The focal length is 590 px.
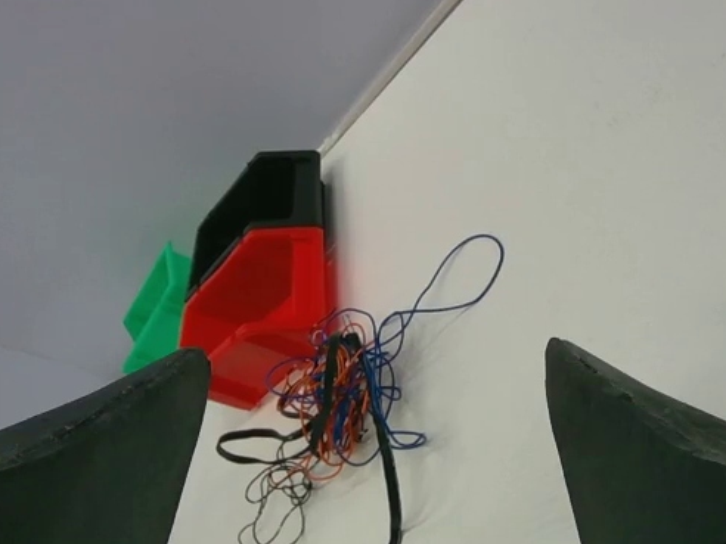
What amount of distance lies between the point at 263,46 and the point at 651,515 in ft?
2.10

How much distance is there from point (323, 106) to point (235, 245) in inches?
8.97

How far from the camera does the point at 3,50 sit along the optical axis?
0.62 meters

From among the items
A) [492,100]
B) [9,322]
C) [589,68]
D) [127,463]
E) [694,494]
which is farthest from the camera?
[9,322]

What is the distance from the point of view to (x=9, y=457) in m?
0.08

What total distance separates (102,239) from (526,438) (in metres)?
0.69

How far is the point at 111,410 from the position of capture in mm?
102

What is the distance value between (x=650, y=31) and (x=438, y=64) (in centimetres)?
23.4

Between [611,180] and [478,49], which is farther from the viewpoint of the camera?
[478,49]

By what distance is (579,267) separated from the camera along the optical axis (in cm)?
33.0

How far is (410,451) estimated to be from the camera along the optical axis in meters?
0.38

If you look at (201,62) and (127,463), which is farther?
(201,62)

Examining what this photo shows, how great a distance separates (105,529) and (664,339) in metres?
0.26

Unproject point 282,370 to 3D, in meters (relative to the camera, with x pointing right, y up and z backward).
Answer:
(-0.074, -0.092, -0.547)

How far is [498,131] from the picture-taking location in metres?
0.44

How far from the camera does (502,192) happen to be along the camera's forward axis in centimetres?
41.1

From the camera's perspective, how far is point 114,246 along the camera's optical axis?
2.745ft

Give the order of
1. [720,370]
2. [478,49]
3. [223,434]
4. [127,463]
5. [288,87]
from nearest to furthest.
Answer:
[127,463], [720,370], [478,49], [223,434], [288,87]

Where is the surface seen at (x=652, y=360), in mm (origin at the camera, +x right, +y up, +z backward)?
(140, -43, -272)

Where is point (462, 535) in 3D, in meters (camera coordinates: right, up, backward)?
(0.056, -0.149, -0.322)

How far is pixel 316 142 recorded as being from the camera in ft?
2.42

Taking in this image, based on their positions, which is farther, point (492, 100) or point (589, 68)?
point (492, 100)

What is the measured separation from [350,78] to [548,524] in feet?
1.76
